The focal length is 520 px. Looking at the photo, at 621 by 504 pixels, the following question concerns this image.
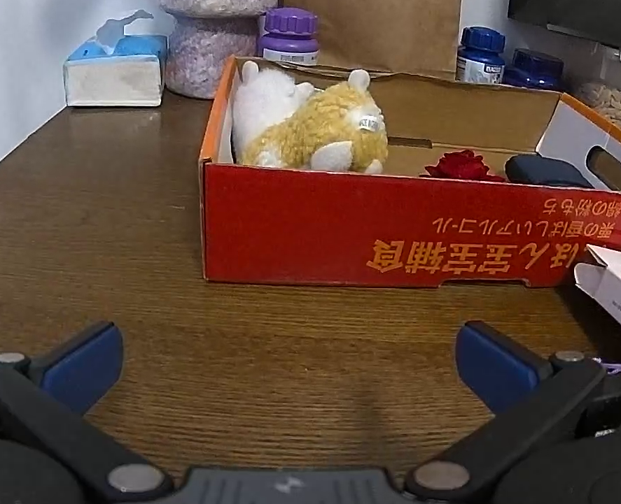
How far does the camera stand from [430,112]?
458 mm

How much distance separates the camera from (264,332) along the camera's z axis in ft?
0.816

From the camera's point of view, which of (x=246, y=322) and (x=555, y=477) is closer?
(x=555, y=477)

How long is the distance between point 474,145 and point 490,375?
397 mm

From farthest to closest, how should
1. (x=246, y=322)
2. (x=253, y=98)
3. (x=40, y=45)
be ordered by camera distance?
(x=40, y=45)
(x=253, y=98)
(x=246, y=322)

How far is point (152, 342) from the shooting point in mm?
233

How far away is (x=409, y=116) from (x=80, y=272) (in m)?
0.319

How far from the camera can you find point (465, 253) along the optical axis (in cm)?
27.4

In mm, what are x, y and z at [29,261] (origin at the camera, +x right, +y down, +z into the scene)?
(-161, 9, 269)

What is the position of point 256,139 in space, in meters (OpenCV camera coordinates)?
(-0.033, -0.068, 0.310)

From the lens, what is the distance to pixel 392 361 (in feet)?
0.789

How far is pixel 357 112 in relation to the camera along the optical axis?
0.266m

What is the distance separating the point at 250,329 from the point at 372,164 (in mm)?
109

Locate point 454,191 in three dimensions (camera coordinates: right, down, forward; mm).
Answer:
(71, -29, 249)

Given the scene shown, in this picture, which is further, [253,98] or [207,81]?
[207,81]

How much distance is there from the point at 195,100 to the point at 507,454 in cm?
52.1

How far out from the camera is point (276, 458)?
190mm

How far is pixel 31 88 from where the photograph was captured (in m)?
0.636

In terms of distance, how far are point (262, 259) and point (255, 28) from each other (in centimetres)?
34.0

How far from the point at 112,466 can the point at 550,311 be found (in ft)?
0.892

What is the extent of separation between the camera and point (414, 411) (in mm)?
216

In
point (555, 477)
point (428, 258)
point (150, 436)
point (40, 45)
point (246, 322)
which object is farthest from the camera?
point (40, 45)

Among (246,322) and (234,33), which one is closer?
(246,322)
